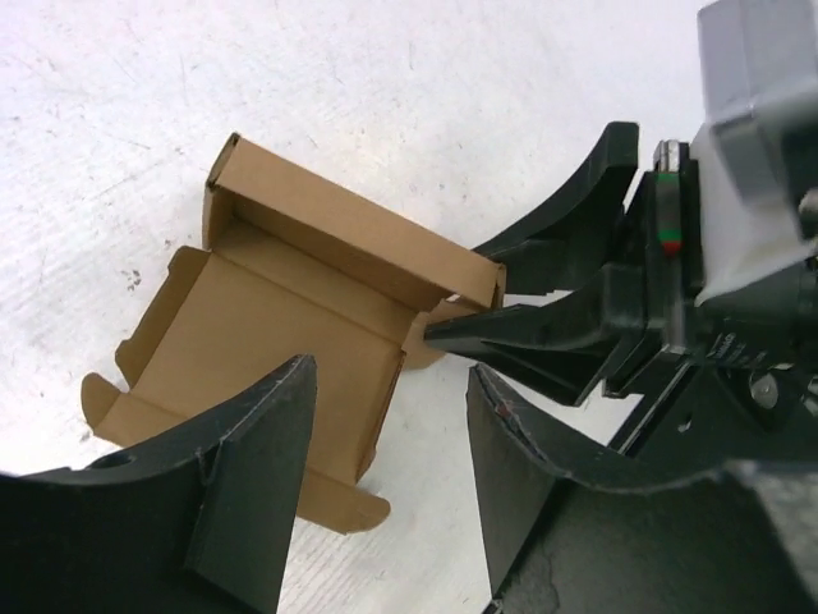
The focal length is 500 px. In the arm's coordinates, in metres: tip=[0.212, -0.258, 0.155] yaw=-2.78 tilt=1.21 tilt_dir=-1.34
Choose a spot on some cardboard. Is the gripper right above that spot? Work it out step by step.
Cardboard: pixel (308, 269)
Spot straight below the gripper: (312, 414)
Offset right in the image ≈ -0.012 m
Offset up in the image ≈ 0.074 m
Image right, in the arm's axes = (cos(yaw), sin(yaw)) = (cos(-2.78), sin(-2.78)) = (-0.935, -0.354)
Image up, in the arm's axes = (-sin(yaw), cos(yaw)) = (0.354, -0.935)
Move = offset right × image right + offset up × image up = -0.012 × (-0.935, -0.354) + 0.074 × (0.354, -0.935) = (0.037, -0.065) m
Goal = tip + move = (0.212, -0.258) + (0.037, -0.065) = (0.249, -0.323) m
Distance to move = √(0.037² + (-0.065)²) = 0.075 m
Lined up (within 0.02 m)? 0.075 ≥ 0.02, so no
